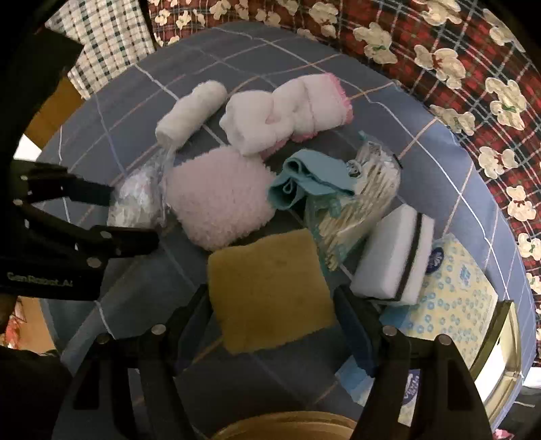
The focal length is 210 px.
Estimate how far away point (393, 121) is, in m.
0.193
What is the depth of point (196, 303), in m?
0.092
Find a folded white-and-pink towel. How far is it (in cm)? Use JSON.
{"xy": [290, 112], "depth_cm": 13.7}
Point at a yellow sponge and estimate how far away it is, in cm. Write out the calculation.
Position in the image: (270, 290)
Edge pixels: (212, 308), (324, 276)
Size in the image = sqrt((324 - 212)**2 + (308 - 276)**2) = 116 px
True size ~ 6.1 cm
Depth = focal length * true size / size in the image = 210 * 6.1 / 116 = 11.0 cm
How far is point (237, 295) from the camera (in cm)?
10.2
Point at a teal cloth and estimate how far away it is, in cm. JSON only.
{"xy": [304, 179], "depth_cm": 11.1}
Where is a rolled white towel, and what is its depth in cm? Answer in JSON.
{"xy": [189, 112], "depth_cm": 15.5}
